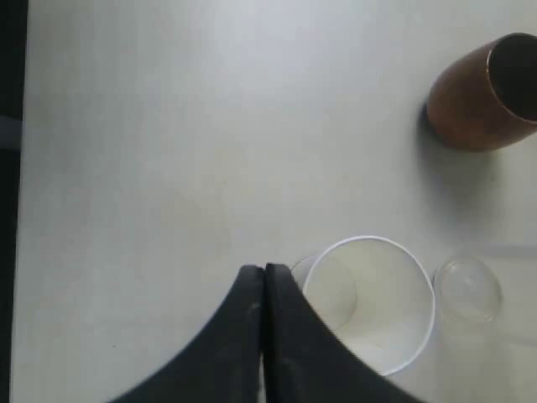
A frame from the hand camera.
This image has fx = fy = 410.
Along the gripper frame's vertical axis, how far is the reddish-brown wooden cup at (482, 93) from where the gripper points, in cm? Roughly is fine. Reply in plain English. About 3 cm up.
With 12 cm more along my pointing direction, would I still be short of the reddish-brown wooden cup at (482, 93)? yes
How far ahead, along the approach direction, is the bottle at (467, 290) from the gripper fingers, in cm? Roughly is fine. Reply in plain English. I'd say 17 cm.
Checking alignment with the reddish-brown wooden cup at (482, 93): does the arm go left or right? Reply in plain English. From what I can see, right.
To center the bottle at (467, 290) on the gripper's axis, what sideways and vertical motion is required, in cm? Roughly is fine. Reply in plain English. Move 16 cm right and 12 cm down.
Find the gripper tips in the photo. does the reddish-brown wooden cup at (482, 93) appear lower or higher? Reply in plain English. The reddish-brown wooden cup at (482, 93) is higher in the photo.
